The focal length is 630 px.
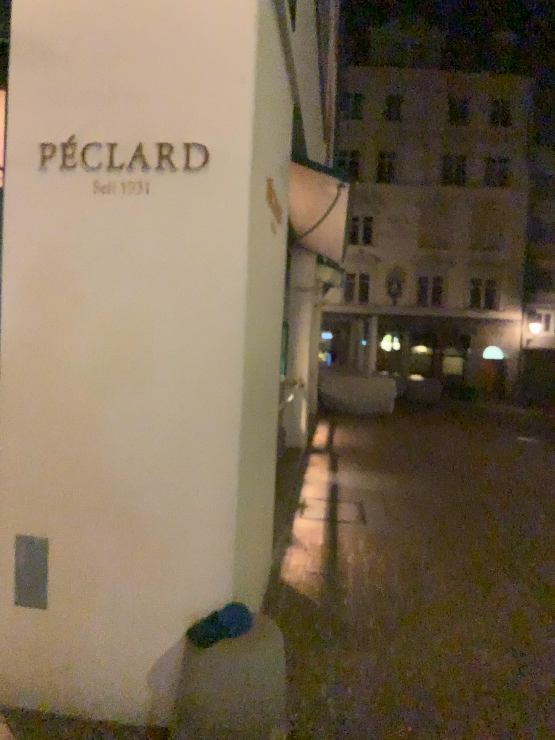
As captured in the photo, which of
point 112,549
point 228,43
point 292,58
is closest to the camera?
point 228,43

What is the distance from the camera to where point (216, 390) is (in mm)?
2404

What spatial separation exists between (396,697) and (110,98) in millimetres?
2809

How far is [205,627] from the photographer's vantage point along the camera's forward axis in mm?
2260

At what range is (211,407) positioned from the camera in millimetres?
2402

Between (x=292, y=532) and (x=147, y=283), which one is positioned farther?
(x=292, y=532)

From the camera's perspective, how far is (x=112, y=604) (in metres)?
2.49

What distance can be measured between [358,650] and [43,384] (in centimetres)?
204

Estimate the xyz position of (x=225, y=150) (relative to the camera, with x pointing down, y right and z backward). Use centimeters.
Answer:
(-79, -19, -234)

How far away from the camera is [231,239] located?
235 centimetres

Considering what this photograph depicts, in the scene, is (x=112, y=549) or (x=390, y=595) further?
(x=390, y=595)

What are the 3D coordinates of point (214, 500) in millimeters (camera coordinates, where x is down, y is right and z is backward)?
(536, -243, -2426)

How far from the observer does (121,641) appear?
2486 mm

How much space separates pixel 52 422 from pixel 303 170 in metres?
2.35

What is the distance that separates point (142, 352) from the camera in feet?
7.96

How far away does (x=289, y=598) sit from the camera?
146 inches

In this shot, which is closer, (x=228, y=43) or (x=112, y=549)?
(x=228, y=43)

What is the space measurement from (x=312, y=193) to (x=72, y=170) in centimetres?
207

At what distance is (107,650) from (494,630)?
7.34 ft

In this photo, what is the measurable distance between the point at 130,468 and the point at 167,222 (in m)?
0.97

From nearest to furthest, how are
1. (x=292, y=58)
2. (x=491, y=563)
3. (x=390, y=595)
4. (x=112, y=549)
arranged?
1. (x=112, y=549)
2. (x=292, y=58)
3. (x=390, y=595)
4. (x=491, y=563)

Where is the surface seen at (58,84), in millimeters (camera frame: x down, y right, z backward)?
(-1089, -856, -2447)

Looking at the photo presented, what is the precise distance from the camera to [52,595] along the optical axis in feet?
8.30
